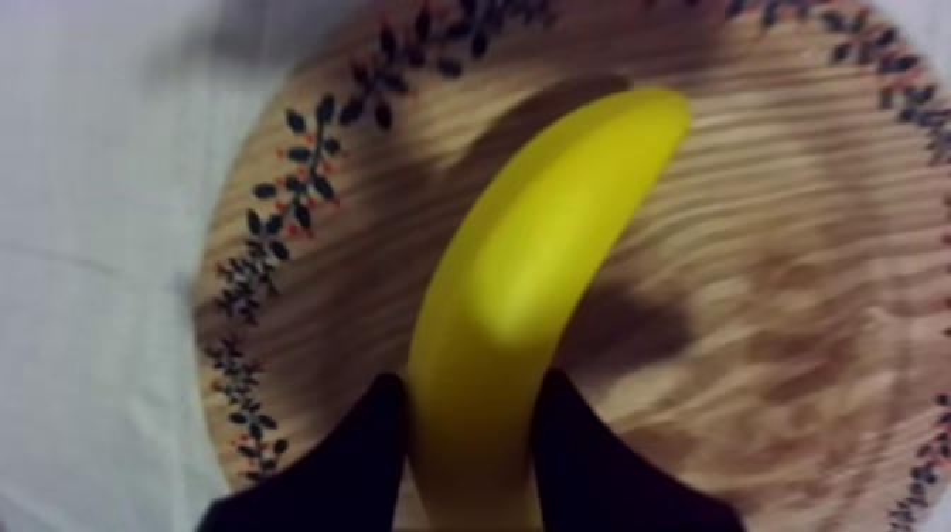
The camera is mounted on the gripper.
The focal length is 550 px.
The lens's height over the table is 0.159 m.
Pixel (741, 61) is 0.000 m above the table.
